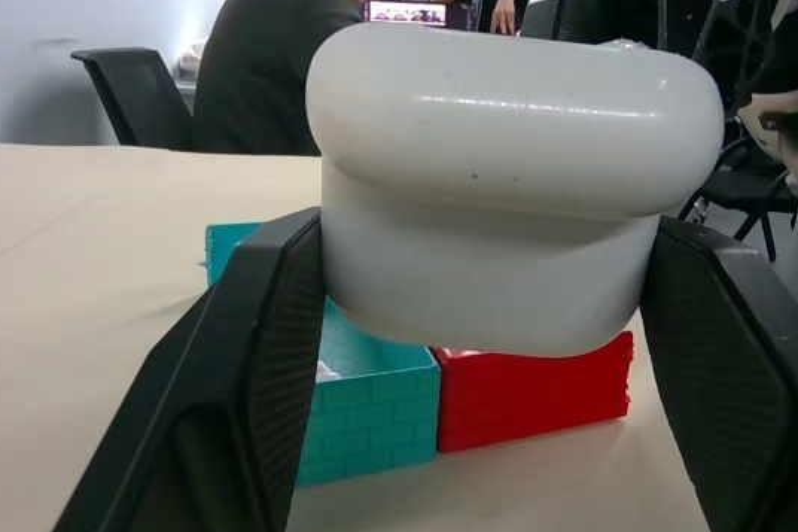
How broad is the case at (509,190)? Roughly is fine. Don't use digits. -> five centimetres
